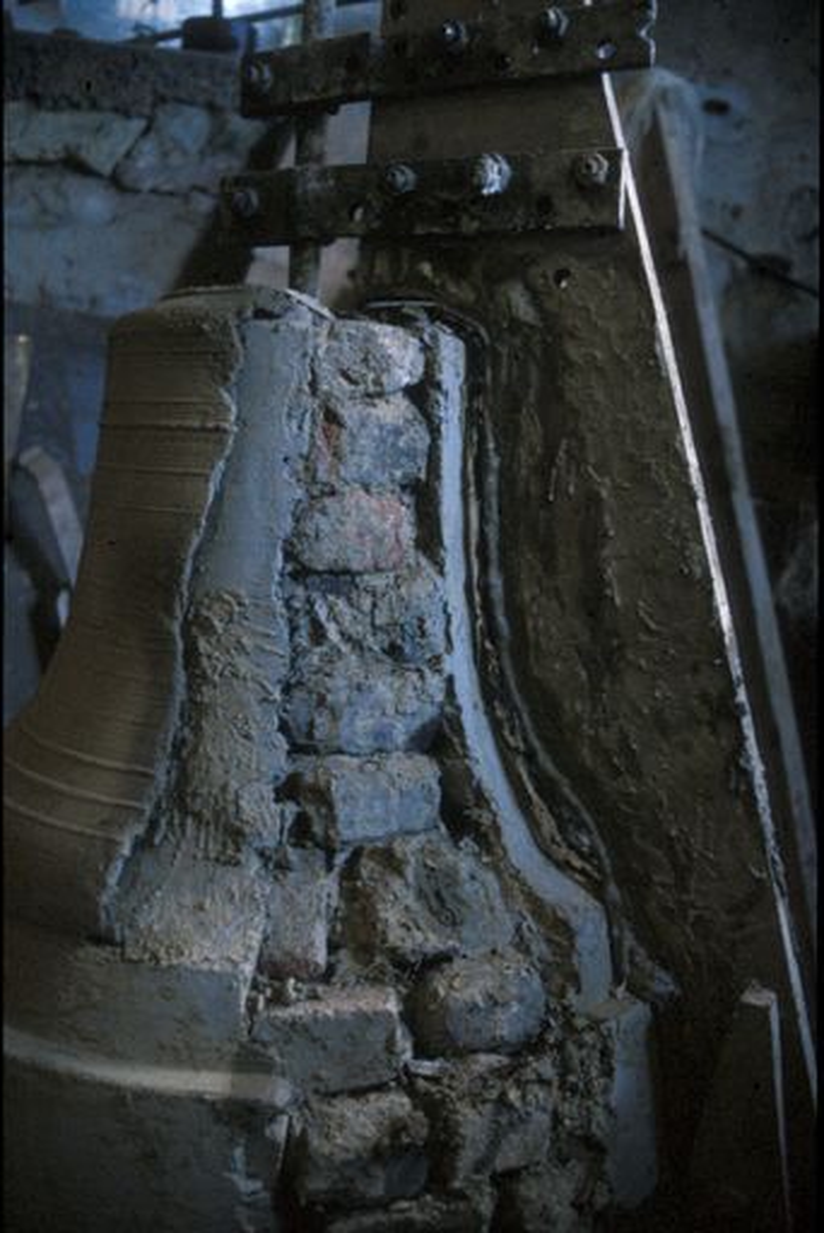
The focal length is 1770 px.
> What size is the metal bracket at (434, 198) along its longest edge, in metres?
0.35 m
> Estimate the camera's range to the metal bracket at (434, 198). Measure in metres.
1.57 m
